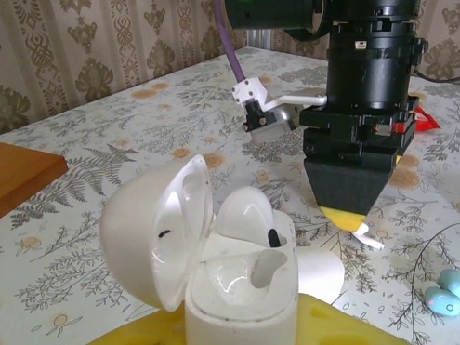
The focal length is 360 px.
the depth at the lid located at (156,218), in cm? 6.2 cm
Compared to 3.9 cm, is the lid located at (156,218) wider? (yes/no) no
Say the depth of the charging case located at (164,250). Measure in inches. 2.6 in
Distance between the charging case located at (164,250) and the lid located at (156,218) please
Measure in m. 0.007 m
